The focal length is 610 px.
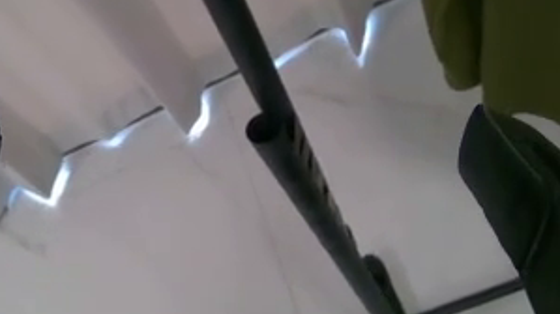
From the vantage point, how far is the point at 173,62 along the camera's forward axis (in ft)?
4.279

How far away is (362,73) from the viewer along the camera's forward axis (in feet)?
4.470

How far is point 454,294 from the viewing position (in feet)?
3.522

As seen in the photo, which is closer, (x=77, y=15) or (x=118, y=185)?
(x=77, y=15)

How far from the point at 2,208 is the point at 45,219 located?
4.98 inches

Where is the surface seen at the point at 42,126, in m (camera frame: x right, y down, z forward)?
(-0.557, -0.072, 1.361)

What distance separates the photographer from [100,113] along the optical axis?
1384 mm

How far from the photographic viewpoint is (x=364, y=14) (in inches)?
53.62

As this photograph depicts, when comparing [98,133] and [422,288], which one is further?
[98,133]

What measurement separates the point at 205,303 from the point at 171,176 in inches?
12.60

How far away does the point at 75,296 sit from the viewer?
127.4 centimetres

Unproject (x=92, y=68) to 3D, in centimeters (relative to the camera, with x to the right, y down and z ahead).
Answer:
(-40.2, -19.1, 126.0)

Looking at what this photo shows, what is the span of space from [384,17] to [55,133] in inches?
31.82

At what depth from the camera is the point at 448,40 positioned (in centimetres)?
60.8

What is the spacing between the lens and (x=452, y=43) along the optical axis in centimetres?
61.3

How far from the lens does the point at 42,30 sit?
113.9 cm

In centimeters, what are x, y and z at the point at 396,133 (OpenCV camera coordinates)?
(22.4, -4.7, 126.1)

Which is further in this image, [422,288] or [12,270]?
[12,270]

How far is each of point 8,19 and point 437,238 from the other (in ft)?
2.911

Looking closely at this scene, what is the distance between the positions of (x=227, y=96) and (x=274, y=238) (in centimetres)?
39.2

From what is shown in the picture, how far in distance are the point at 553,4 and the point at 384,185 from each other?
70.3 centimetres
